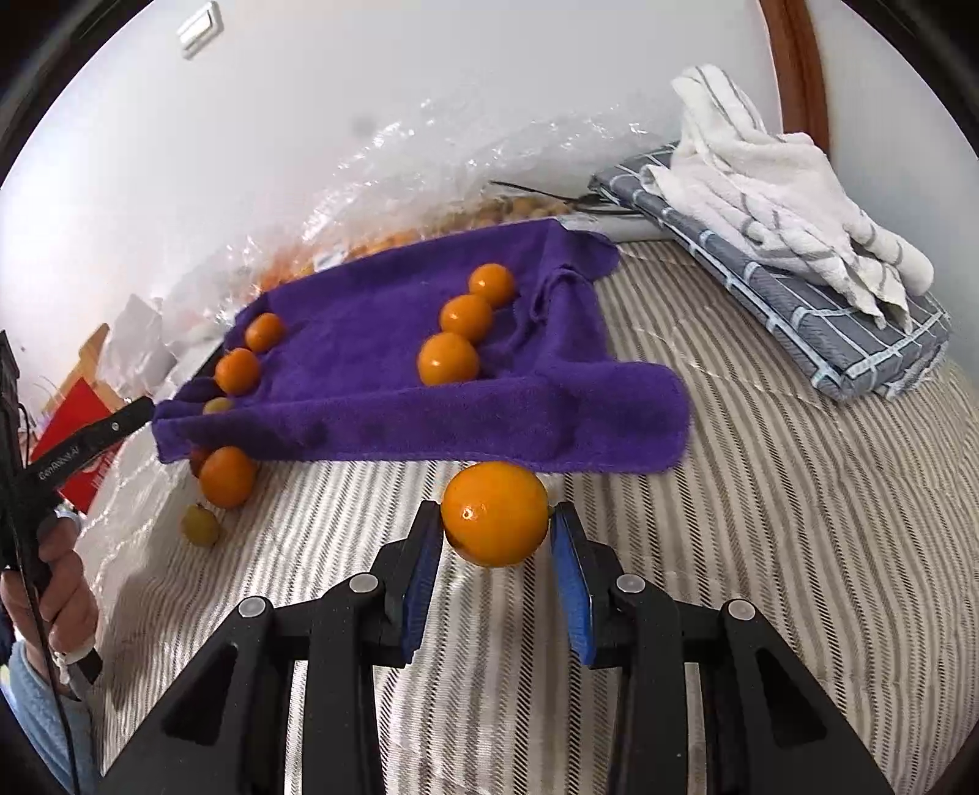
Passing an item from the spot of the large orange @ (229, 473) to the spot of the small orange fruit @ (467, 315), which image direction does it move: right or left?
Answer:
right
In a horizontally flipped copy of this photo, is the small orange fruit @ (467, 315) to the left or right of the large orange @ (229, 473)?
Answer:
left
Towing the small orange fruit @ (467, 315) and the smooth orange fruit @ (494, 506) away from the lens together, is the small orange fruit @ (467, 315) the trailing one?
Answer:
no
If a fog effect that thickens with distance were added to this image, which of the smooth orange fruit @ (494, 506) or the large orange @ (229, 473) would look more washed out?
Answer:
the large orange
